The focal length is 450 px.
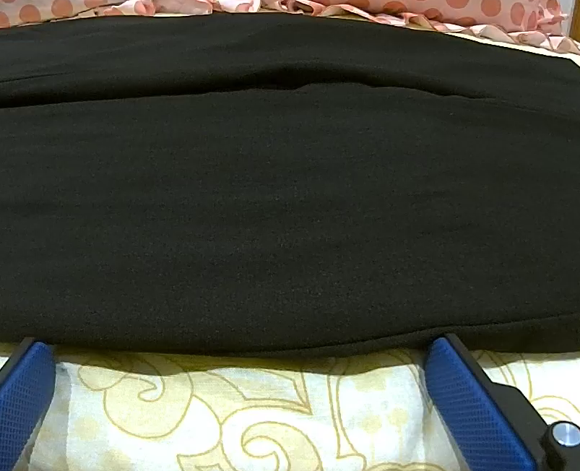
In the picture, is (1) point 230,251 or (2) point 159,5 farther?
(2) point 159,5

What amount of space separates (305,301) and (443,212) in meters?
0.068

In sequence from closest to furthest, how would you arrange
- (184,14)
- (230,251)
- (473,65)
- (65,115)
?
(230,251)
(65,115)
(473,65)
(184,14)

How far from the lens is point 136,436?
0.095 meters

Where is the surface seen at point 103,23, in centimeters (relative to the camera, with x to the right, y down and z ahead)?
(-16.4, -19.1, 34.3)

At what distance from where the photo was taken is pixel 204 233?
0.465 feet

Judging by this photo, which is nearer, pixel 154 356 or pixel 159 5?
pixel 154 356

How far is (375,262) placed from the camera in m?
0.135

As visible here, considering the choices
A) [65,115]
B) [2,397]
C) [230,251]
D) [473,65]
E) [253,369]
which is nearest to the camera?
[2,397]

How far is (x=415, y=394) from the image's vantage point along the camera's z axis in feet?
0.361

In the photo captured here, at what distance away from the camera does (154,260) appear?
13.1 centimetres

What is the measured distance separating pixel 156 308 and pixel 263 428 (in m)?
0.043

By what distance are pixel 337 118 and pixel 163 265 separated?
0.389 ft

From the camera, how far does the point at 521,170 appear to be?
0.610 feet

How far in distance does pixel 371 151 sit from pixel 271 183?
5.0 centimetres

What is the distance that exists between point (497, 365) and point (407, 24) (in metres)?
0.410

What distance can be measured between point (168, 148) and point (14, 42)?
25.9 cm

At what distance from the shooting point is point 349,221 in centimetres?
15.0

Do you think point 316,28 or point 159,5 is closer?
point 316,28

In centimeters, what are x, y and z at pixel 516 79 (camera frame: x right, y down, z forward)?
(17.4, -11.4, 29.0)

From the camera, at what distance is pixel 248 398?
107 mm

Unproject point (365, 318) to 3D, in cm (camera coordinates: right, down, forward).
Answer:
(2.0, 2.2, 11.7)

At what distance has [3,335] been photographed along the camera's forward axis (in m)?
0.106
